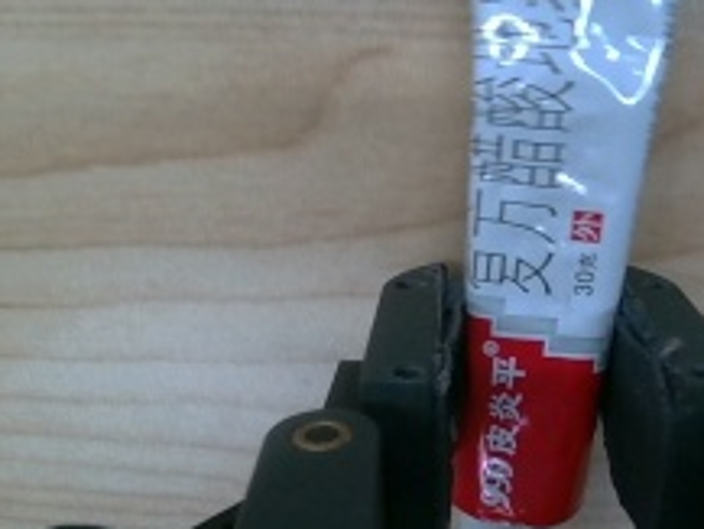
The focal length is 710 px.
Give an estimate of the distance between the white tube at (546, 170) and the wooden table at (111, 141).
roughly 65 millimeters
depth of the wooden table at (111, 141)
roughly 107 millimeters
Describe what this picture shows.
A dark gripper holds a white and red tube with Chinese writing above a light wooden surface.
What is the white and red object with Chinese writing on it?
A tube of ointment
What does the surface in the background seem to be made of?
Light-colored wood
